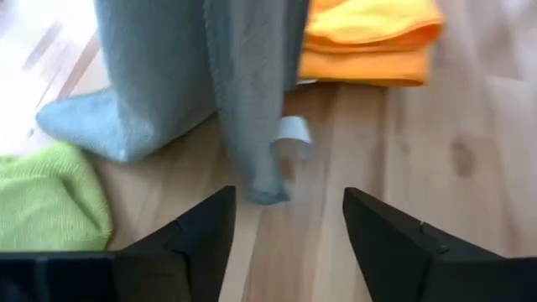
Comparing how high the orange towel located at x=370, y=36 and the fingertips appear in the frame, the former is higher.
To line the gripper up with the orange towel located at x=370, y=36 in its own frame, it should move 7 cm right and 7 cm up.
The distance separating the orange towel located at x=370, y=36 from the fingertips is 16 cm.
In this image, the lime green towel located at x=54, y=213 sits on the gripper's left.
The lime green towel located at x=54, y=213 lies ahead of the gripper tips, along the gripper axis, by 4 cm.
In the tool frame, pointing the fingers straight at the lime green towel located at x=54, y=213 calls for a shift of 14 cm left and 3 cm down.
